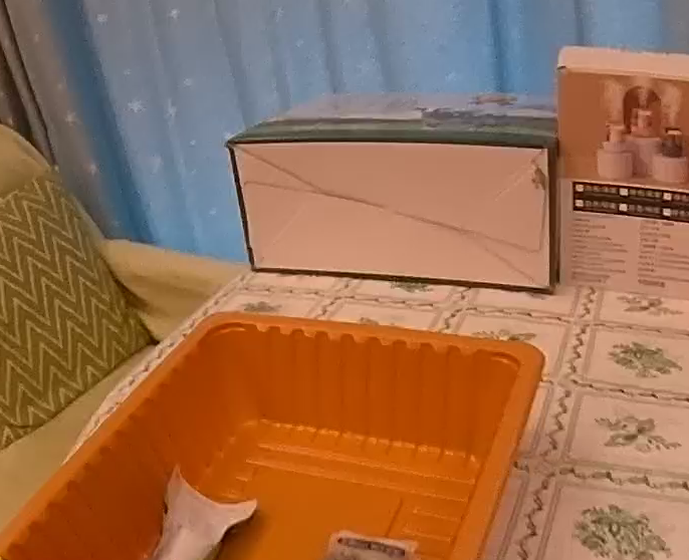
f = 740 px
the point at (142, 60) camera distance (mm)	1258
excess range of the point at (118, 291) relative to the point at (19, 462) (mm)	243
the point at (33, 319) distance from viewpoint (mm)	1147
